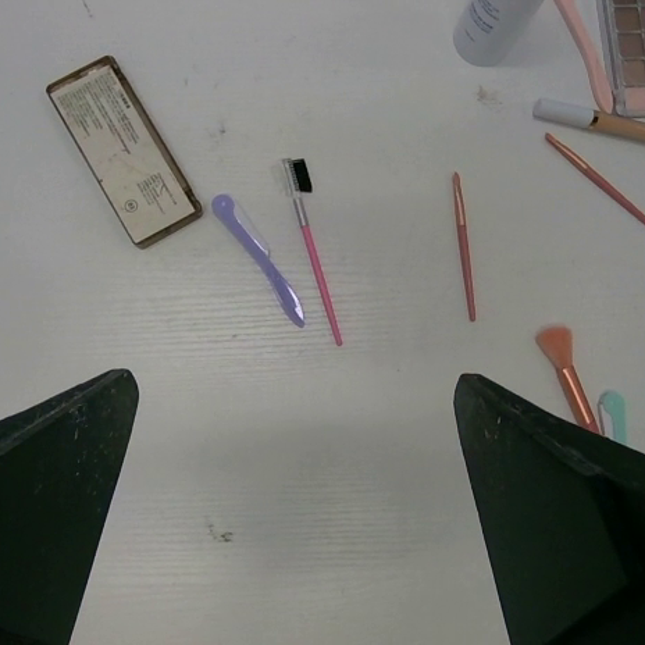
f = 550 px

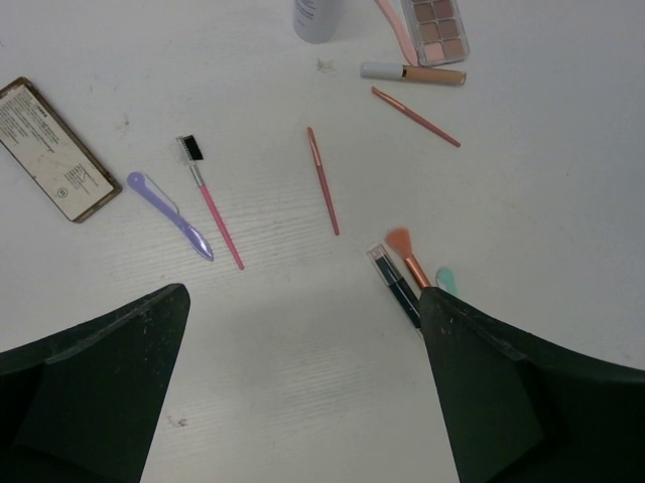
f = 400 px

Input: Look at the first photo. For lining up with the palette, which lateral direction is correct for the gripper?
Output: Right.
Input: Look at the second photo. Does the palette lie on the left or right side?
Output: Right.
